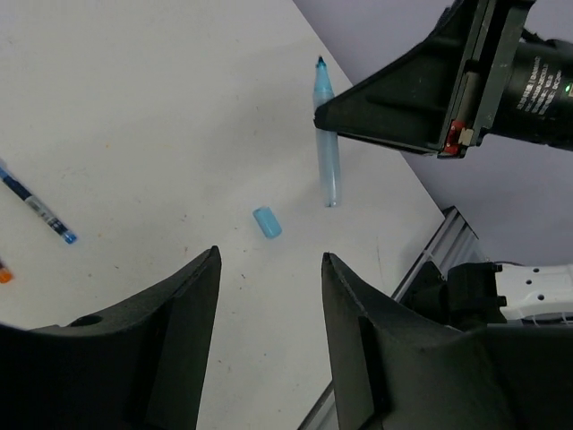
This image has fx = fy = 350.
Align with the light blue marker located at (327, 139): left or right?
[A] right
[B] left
A
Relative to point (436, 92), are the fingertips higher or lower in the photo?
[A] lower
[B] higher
A
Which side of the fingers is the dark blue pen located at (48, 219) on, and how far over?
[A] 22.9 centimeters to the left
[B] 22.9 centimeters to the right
A
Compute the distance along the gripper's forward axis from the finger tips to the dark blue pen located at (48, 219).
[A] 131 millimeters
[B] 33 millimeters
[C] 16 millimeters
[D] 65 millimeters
A
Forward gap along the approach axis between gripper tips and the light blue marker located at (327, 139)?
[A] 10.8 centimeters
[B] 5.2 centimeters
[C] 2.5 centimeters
A
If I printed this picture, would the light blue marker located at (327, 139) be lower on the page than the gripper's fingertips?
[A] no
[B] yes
A
